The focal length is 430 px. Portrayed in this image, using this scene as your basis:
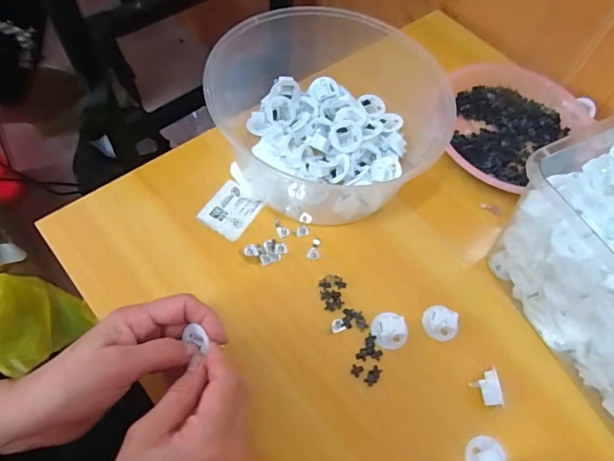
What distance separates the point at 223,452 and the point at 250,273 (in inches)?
7.31

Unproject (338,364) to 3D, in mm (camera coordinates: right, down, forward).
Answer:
(27, 115, 371)

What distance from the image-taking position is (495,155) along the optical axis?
1.585 feet

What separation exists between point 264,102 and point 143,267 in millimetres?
214

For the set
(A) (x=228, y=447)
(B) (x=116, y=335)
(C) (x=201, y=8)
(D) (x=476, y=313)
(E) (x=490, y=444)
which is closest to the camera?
(A) (x=228, y=447)

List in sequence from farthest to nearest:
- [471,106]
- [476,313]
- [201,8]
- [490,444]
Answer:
[201,8] → [471,106] → [476,313] → [490,444]

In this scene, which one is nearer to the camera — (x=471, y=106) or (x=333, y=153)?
(x=333, y=153)

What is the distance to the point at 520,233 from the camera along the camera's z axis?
360 millimetres

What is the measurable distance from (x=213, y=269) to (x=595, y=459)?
0.367m

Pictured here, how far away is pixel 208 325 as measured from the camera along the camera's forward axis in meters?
0.318

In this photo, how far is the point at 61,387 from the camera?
27.0cm

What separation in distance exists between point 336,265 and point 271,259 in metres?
0.062

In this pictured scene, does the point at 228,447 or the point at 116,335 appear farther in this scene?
the point at 116,335

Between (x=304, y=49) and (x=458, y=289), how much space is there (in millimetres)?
388

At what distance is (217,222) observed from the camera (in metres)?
0.433

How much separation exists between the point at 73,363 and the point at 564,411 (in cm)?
38.6

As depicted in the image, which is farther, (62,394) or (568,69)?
(568,69)

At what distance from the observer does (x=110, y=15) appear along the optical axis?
0.571 meters

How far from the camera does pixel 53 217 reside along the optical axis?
419mm

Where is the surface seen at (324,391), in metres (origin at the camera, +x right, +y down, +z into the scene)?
(0.015, 0.135, 0.362)

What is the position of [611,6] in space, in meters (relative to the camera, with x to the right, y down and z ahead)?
(0.353, -0.260, 0.484)

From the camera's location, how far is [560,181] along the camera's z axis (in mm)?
337

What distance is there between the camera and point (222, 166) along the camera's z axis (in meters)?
0.462
